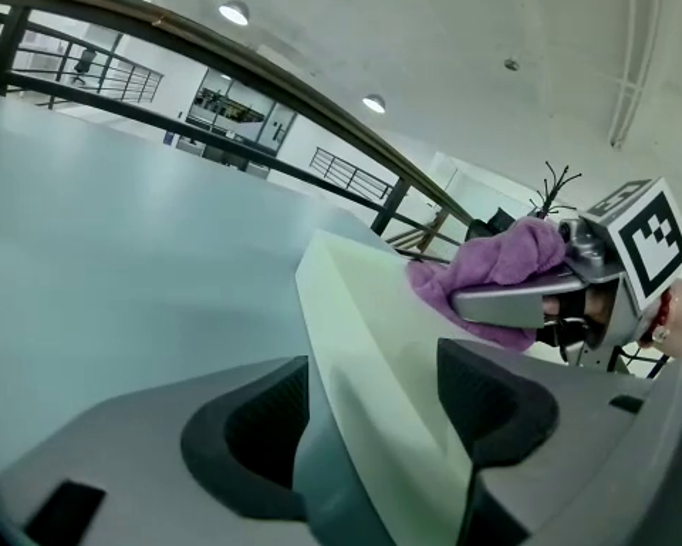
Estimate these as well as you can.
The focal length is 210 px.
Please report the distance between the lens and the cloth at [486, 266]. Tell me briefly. Roughly 147 millimeters from the viewpoint.
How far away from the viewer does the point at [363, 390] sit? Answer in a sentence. It's roughly 128 millimeters from the lens.
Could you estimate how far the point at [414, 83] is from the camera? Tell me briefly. Approximately 3028 millimeters.
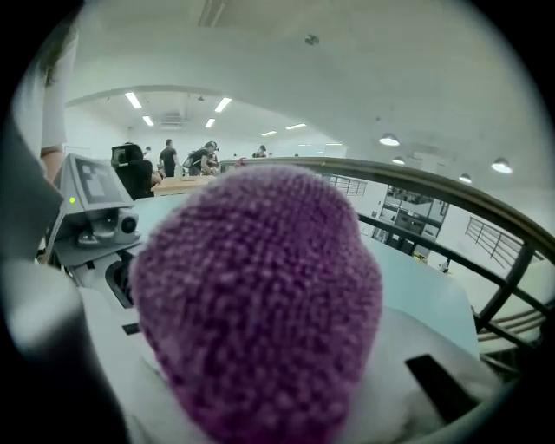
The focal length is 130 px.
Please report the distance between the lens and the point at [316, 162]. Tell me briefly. Roughly 623 millimeters from the viewpoint.
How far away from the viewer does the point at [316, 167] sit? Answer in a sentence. It's roughly 634 millimeters from the lens.
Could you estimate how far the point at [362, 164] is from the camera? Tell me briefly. Approximately 452 millimeters.
